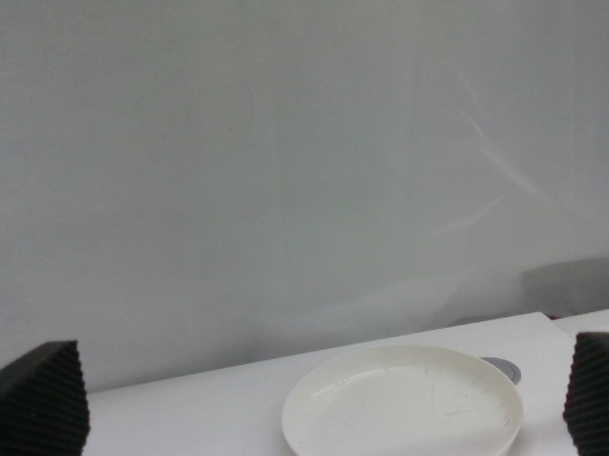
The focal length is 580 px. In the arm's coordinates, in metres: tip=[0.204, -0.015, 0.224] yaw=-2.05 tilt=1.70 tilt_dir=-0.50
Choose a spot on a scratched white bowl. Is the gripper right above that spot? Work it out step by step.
Scratched white bowl: at (398, 399)
Going straight down, the gripper lands: below the picture
Error right in the picture ≈ 0.048 m
Error up in the picture ≈ 0.347 m
Picture right, in the arm's axes = (cos(yaw), sin(yaw)) = (cos(-2.05), sin(-2.05)) = (-0.461, -0.887)
Picture up, in the arm's axes = (-sin(yaw), cos(yaw)) = (0.887, -0.461)
Move = error right × picture right + error up × picture up = 0.048 × (-0.461, -0.887) + 0.347 × (0.887, -0.461) = (0.286, -0.203) m
New position = tip + move = (0.204, -0.015) + (0.286, -0.203) = (0.490, -0.218) m
Distance to move = √(0.286² + (-0.203)²) = 0.351 m
Lined up (within 0.02 m)? 0.351 ≥ 0.02, so no
